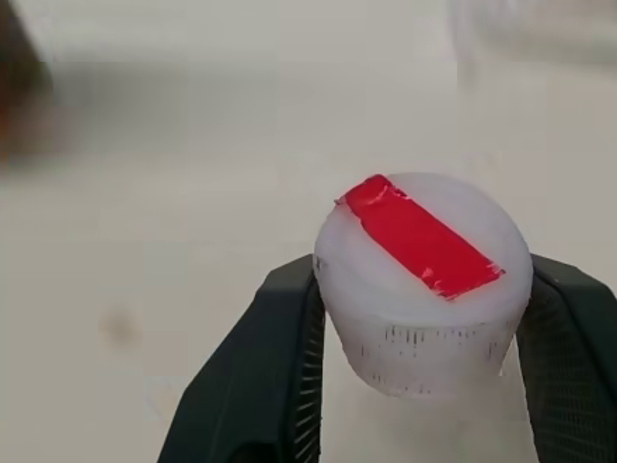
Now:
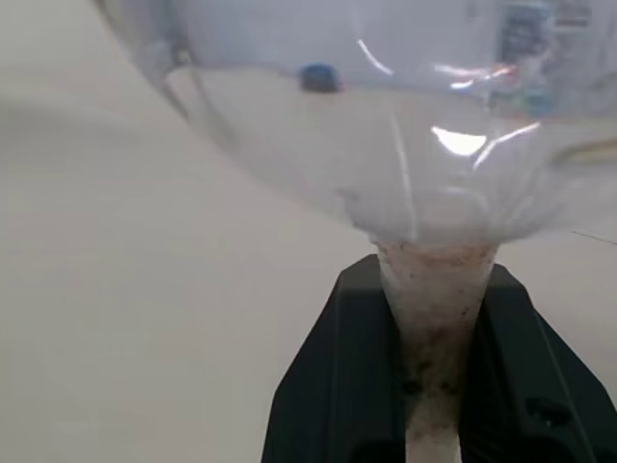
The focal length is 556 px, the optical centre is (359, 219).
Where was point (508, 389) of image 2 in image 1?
on the gripper
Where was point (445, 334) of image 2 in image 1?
on the gripper
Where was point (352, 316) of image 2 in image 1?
on the gripper
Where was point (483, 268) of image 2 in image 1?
on the gripper
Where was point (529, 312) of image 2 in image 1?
on the gripper
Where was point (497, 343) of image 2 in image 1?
on the gripper
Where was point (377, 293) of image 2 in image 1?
on the gripper
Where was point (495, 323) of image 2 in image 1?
on the gripper
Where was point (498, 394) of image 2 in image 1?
on the gripper
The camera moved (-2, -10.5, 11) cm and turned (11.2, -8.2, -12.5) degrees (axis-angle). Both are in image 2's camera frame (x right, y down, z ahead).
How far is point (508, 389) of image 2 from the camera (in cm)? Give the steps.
In image 1: it moves with the camera, so can't triangulate
Depth ≈ 6.3 cm
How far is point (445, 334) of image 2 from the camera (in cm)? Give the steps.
In image 1: it moves with the camera, so can't triangulate
Depth ≈ 7.0 cm
